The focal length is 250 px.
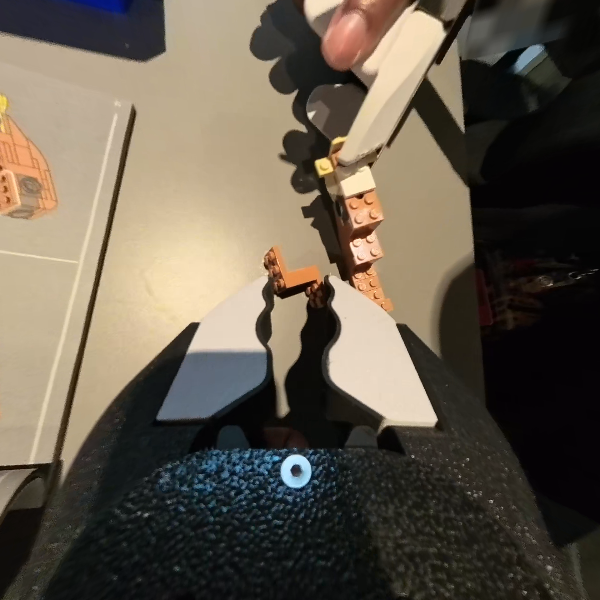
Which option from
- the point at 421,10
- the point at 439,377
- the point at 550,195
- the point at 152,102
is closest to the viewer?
the point at 439,377

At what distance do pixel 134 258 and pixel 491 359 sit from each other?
0.950 feet

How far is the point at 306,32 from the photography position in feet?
0.614

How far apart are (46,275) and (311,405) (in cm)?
14.7

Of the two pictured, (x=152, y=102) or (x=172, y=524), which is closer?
(x=172, y=524)

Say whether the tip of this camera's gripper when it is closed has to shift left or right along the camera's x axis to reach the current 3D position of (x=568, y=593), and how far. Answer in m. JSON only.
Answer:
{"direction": "right", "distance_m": 0.043}

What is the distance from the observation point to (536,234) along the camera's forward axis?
0.208 metres

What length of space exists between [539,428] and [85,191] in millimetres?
353

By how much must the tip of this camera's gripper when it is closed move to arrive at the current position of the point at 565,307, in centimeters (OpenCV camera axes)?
(20.2, 1.7, 4.8)

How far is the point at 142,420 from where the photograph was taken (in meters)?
0.061

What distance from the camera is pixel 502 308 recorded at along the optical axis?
22.4 cm

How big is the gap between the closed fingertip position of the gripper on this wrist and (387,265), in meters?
0.075

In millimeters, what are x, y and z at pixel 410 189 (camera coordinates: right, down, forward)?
(87, -86, 197)

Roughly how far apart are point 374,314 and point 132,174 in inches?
5.74

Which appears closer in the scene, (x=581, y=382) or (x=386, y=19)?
(x=386, y=19)

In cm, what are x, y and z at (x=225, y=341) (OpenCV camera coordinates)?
(-2.5, 1.4, 8.5)

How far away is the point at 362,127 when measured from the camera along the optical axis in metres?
0.108

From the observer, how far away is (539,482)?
221mm

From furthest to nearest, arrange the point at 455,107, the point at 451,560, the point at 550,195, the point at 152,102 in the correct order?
the point at 455,107 → the point at 550,195 → the point at 152,102 → the point at 451,560

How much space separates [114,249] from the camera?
129mm

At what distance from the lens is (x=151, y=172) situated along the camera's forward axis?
14.0 cm

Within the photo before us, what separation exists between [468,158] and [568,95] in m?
0.086

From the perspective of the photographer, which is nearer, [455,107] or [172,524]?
[172,524]

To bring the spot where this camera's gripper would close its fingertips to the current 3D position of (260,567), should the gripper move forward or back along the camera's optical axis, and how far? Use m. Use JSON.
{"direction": "back", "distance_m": 0.105}

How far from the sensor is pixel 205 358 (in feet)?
0.257

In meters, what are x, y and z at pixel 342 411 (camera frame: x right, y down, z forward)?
(0.012, 0.031, 0.069)

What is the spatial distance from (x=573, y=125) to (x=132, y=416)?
0.323 m
